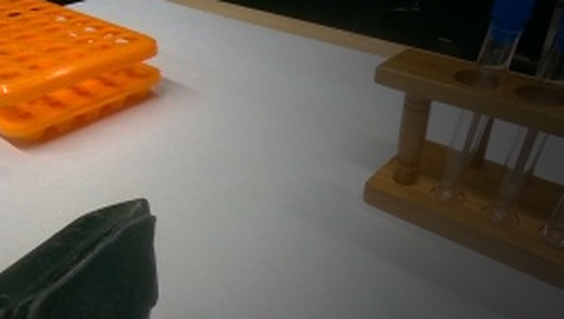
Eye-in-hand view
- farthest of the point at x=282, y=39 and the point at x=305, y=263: The point at x=282, y=39.
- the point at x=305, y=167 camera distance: 304 millimetres.
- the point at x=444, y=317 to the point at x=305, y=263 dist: 73 millimetres.
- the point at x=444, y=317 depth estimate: 198 millimetres.
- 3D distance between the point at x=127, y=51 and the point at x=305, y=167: 167 millimetres.
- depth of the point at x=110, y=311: 73 millimetres.
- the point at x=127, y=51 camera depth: 364 millimetres.
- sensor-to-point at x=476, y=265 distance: 223 millimetres.
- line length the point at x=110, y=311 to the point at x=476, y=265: 198 millimetres.
